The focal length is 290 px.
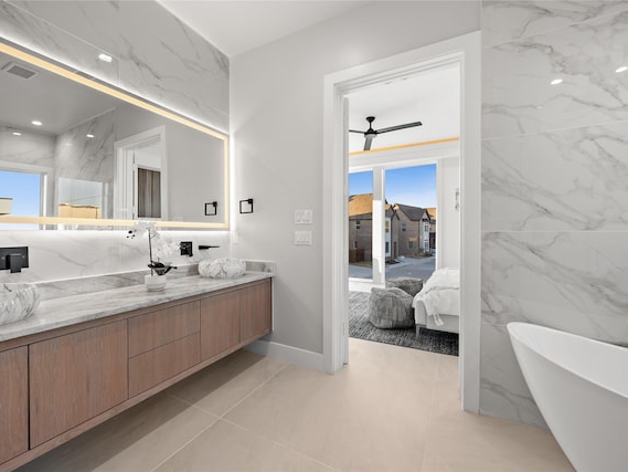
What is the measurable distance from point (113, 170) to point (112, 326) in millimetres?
1099

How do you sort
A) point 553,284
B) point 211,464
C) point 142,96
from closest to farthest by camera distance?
1. point 211,464
2. point 553,284
3. point 142,96

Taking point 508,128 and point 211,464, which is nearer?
point 211,464

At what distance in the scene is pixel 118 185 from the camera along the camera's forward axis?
1.97 m

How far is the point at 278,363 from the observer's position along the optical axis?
8.43 ft

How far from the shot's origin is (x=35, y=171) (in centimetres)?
159

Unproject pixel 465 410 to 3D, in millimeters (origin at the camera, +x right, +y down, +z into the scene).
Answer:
(981, 1135, 1918)

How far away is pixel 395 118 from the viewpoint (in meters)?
4.33

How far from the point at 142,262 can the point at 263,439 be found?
4.80 ft

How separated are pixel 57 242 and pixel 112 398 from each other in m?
0.95

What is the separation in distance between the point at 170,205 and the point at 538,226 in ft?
8.46

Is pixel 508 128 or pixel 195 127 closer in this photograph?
pixel 508 128

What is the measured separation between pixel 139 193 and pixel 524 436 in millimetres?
2921

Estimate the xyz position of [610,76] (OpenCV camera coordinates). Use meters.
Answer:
(1.58, -0.85, 1.59)

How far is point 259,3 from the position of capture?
2220 millimetres

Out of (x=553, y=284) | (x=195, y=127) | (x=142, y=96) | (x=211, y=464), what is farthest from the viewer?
(x=195, y=127)

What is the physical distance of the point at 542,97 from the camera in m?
1.73

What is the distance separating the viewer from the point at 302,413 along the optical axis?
1855mm

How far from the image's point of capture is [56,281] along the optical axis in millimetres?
1643

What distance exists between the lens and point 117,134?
1.97 meters

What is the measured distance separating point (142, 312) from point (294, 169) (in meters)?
1.59

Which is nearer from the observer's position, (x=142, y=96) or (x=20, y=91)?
(x=20, y=91)

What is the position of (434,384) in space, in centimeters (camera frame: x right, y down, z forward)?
(91, 113, 224)
